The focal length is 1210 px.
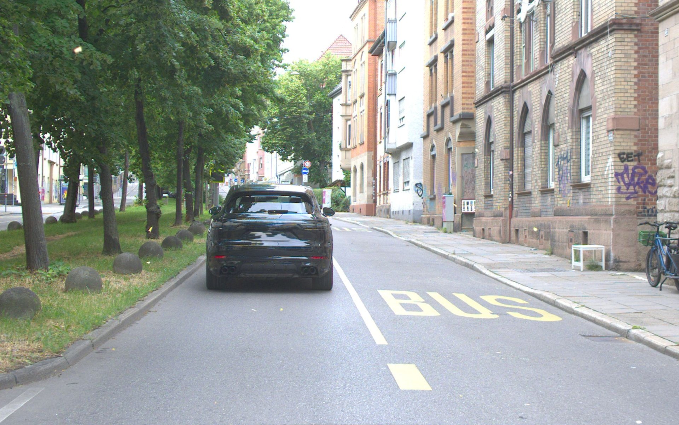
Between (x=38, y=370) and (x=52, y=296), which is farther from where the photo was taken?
(x=52, y=296)

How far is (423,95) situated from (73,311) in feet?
149

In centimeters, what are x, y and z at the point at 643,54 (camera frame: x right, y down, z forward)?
(611, -305, 2418)

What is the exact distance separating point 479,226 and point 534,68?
35.0 feet

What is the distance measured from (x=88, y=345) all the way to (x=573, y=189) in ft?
62.2

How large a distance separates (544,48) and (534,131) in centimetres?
243

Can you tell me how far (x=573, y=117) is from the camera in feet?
93.7

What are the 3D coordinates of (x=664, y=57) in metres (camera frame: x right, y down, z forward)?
(6.54, -2.99, 24.18)

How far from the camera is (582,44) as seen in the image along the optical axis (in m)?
27.3

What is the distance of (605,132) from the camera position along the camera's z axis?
25723 mm

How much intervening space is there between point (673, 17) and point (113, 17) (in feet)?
34.2

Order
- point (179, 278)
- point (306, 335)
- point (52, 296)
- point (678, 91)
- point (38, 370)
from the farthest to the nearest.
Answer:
1. point (678, 91)
2. point (179, 278)
3. point (52, 296)
4. point (306, 335)
5. point (38, 370)

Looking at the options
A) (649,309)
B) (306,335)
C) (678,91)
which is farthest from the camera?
(678,91)

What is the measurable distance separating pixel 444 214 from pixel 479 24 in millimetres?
9505

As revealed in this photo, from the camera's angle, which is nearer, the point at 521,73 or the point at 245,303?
the point at 245,303

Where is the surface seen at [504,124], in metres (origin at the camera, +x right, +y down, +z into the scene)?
(5.22, -2.59, 37.78)

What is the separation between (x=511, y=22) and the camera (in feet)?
120

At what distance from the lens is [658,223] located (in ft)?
64.6

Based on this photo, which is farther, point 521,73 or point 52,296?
point 521,73

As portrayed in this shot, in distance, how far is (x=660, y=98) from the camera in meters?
24.2

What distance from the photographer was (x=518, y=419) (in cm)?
840

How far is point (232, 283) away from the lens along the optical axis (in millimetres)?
18374

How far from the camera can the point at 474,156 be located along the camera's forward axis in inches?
1769
